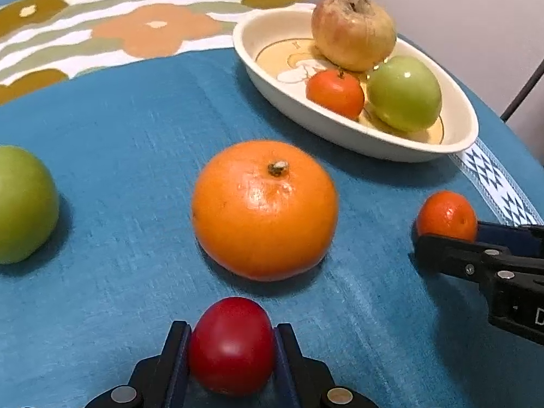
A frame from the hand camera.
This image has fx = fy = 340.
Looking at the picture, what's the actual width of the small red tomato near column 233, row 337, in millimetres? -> 27 mm
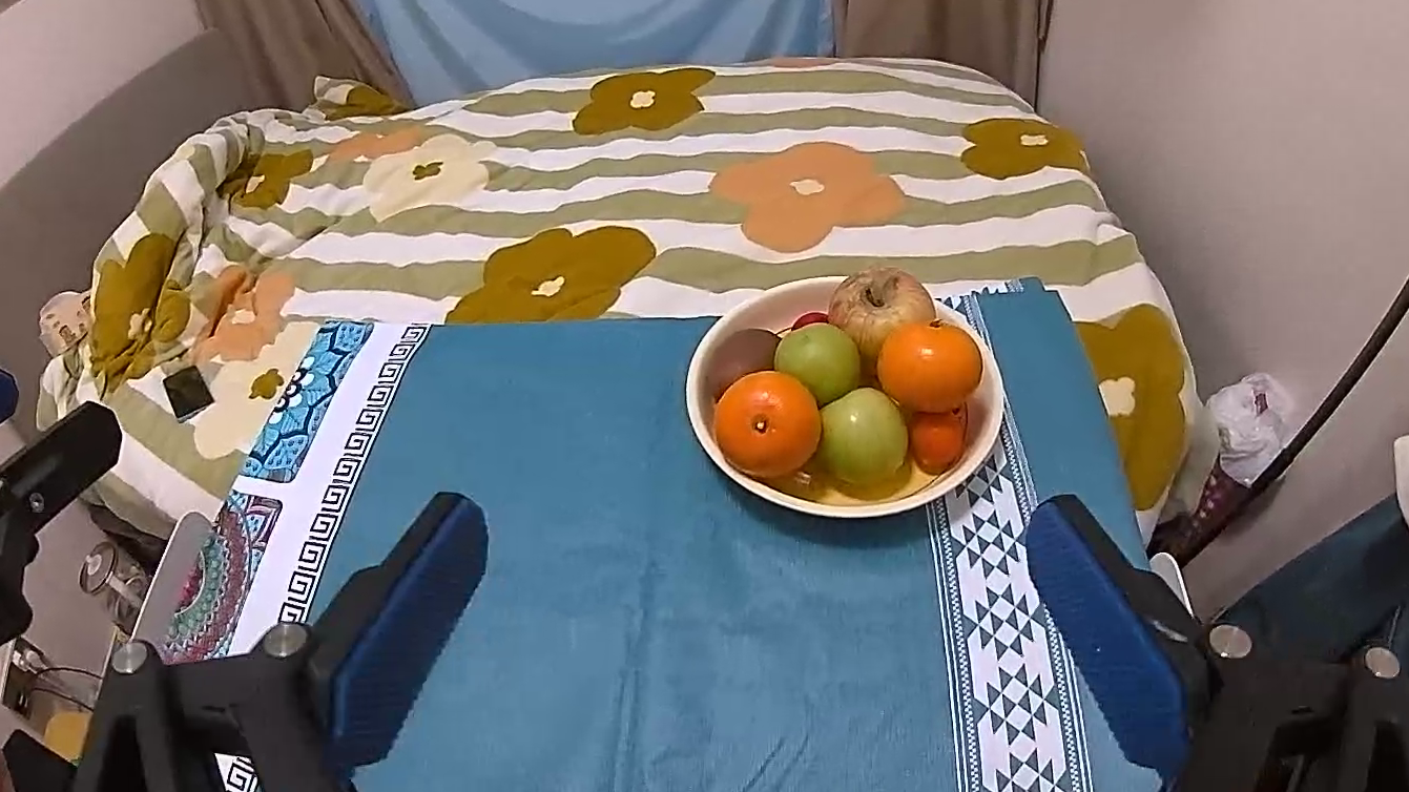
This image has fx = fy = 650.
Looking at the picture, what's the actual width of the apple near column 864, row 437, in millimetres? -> 51 mm
